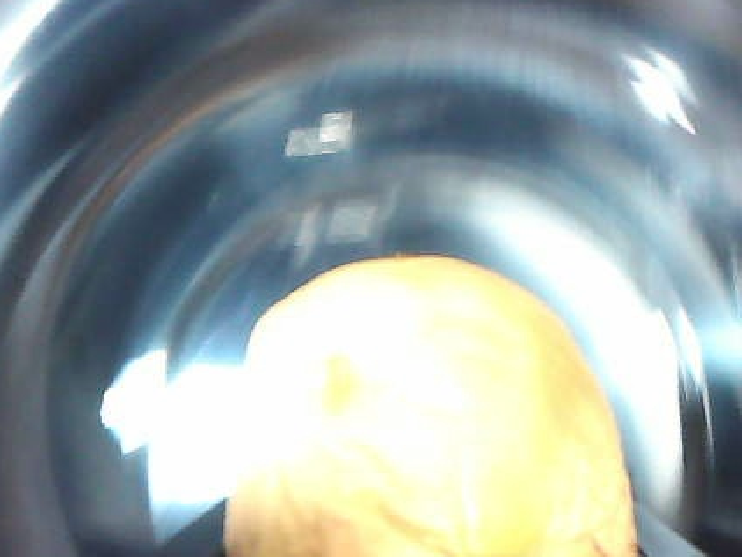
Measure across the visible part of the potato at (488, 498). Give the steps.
Physical size ≈ 4.9 cm
Edge pixels: (229, 498), (632, 498)
Size in pixels = 632 - 229 = 403 px
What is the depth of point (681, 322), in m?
0.19
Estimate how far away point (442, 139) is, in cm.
18.3
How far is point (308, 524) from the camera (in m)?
0.09
